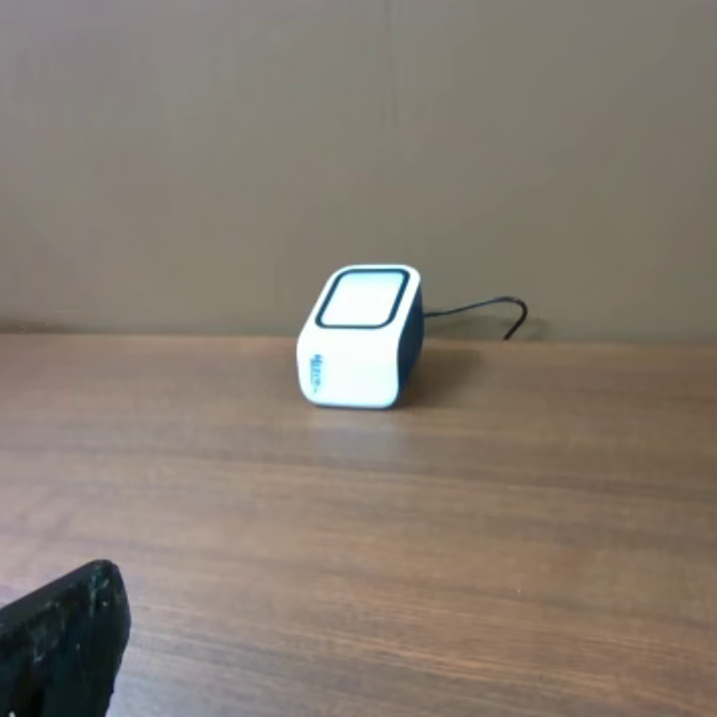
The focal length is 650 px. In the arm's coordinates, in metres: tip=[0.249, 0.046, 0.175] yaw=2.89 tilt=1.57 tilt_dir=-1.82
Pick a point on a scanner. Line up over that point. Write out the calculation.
Scanner: at (361, 341)
Where the gripper would land: below the picture
Offset right in the picture: about -0.077 m
Offset up in the picture: about 0.407 m
Picture right, in the arm's axes = (cos(yaw), sin(yaw)) = (cos(2.89), sin(2.89)) = (-0.969, 0.249)
Picture up, in the arm's axes = (-sin(yaw), cos(yaw)) = (-0.249, -0.969)
Move = offset right * picture right + offset up * picture up = -0.077 * (-0.969, 0.249) + 0.407 * (-0.249, -0.969) = (-0.027, -0.414) m
New position = tip + move = (0.249, 0.046) + (-0.027, -0.414) = (0.222, -0.368) m
Distance to move = sqrt((-0.027)^2 + (-0.414)^2) = 0.415 m
Lined up to begin with (within 0.02 m)? 0.415 >= 0.02, so no
